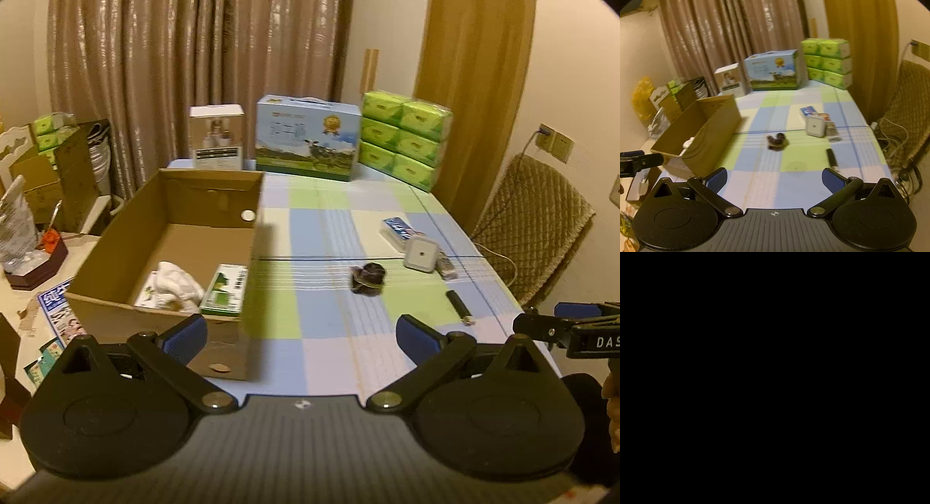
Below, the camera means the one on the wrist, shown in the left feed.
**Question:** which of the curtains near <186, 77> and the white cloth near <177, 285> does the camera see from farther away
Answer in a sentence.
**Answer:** Of the curtains near <186, 77> and the white cloth near <177, 285>, the one with the larger depth is the curtains.

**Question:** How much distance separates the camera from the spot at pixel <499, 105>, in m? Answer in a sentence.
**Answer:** The estimated depth of the spot at pixel <499, 105> from the camera is 0.819 meters.

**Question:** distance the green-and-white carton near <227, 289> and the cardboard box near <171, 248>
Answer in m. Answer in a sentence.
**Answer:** The direct distance between the green-and-white carton near <227, 289> and the cardboard box near <171, 248> works out to 0.196 meters.

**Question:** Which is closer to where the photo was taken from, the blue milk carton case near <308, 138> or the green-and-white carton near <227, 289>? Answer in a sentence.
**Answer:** Checking the blue milk carton case near <308, 138> against the green-and-white carton near <227, 289>, the one with less depth is the green-and-white carton.

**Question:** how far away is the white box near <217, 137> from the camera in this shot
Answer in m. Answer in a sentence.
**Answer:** The camera is separated from the white box near <217, 137> by 0.672 meters.

